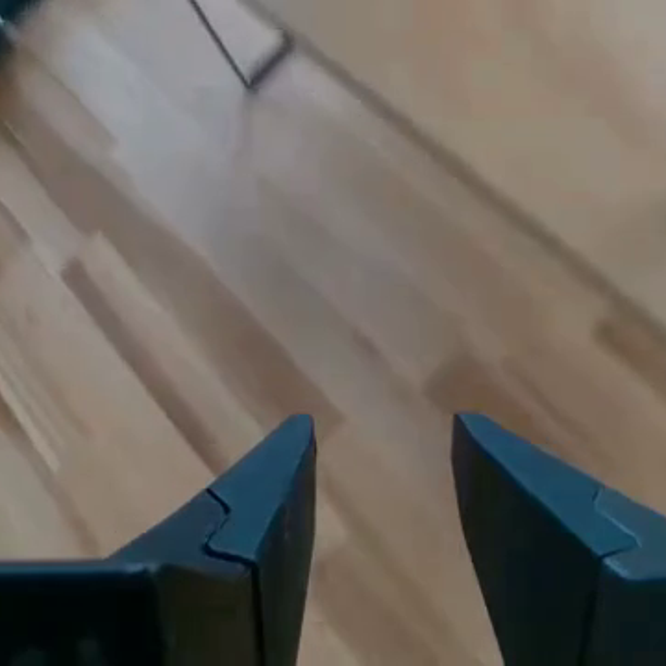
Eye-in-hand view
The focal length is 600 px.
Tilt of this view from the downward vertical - 19°
